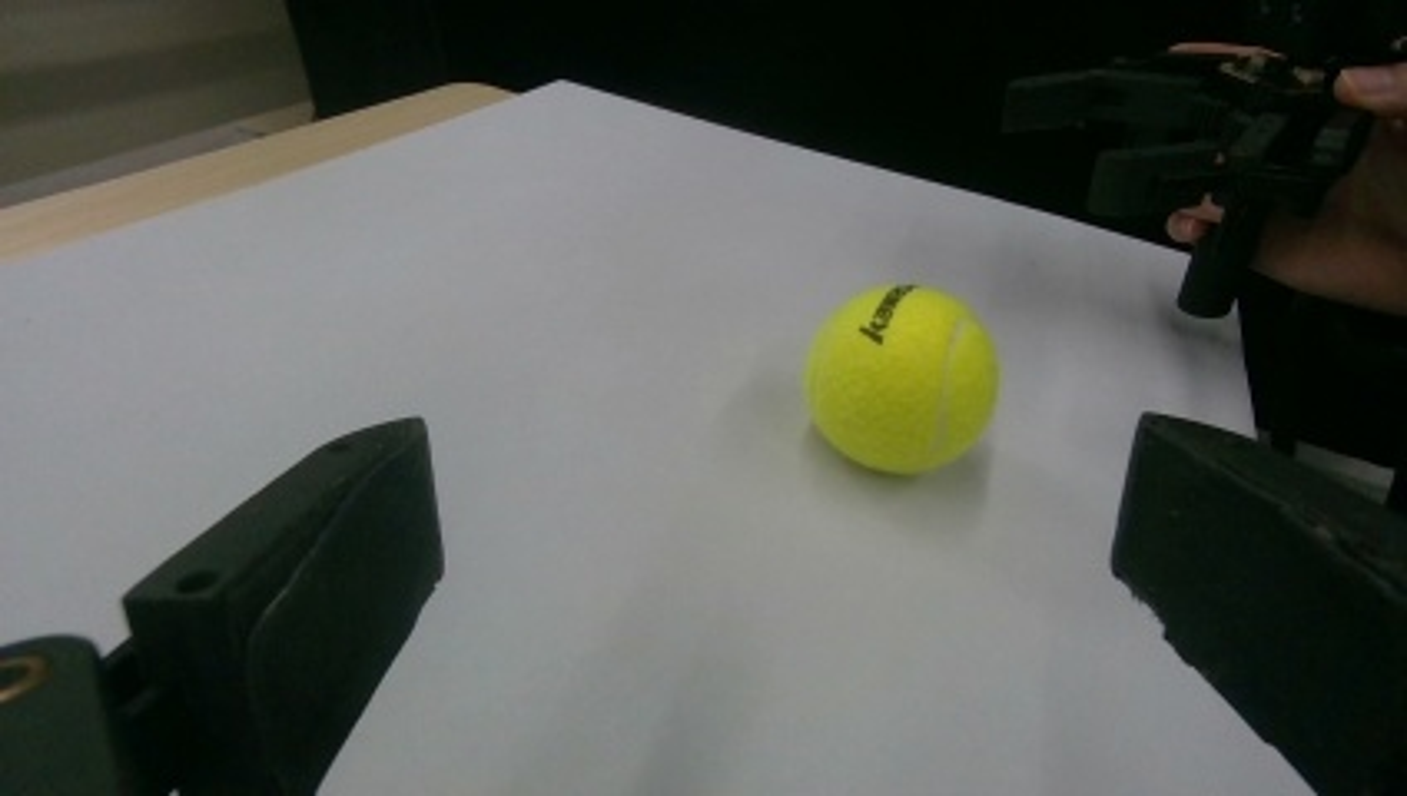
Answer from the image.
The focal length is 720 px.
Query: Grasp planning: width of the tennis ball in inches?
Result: ~2.5 in
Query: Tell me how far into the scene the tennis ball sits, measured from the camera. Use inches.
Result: ~8.9 in
